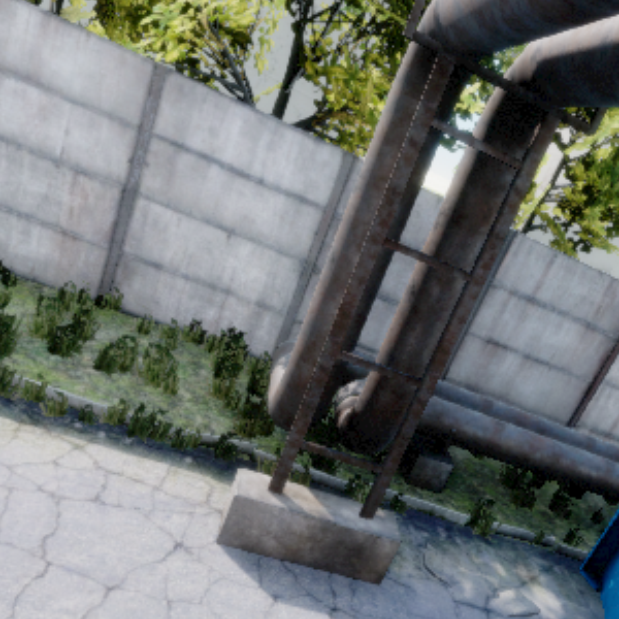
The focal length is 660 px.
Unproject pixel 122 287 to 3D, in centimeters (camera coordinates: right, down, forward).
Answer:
(-293, -22, 1159)

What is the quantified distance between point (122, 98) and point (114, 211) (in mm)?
1607

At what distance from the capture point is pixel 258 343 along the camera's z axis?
1185 cm

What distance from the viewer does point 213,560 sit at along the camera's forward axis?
20.2 ft

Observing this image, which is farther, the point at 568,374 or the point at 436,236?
the point at 568,374

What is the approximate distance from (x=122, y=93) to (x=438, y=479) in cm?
722

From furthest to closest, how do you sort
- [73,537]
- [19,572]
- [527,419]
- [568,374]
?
[568,374], [527,419], [73,537], [19,572]

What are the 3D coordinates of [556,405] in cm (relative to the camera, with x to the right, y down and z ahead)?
(478, 184, 1215)

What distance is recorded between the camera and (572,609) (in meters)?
7.36

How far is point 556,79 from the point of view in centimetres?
506

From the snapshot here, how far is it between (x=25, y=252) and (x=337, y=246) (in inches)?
263

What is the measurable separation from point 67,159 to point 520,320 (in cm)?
766

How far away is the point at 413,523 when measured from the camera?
26.8ft

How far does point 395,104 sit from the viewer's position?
20.5ft

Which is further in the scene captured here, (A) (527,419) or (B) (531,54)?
(A) (527,419)

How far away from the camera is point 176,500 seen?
6928 millimetres

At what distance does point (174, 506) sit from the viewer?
22.3 ft

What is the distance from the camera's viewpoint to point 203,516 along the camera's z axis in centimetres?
679

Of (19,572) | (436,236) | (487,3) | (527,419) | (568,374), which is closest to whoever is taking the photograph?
(487,3)

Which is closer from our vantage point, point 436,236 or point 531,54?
point 531,54

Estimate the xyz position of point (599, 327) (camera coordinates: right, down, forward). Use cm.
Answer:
(534, 31, 1168)

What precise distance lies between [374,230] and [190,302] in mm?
6289

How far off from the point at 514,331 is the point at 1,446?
8.34 m
